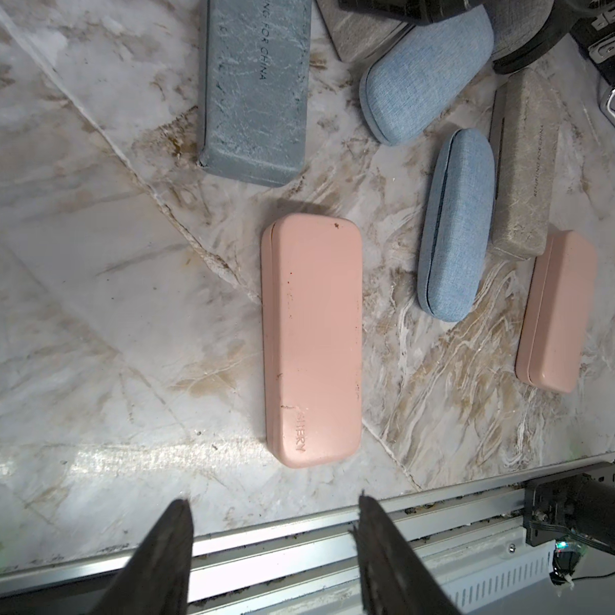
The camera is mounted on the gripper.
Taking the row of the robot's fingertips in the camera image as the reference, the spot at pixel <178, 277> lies above it.
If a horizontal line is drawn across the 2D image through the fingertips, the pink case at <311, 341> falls above it.
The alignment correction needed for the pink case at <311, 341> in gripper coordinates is 2.4 cm right and 3.0 cm down.
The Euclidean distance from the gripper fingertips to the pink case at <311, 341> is 14.1 cm.
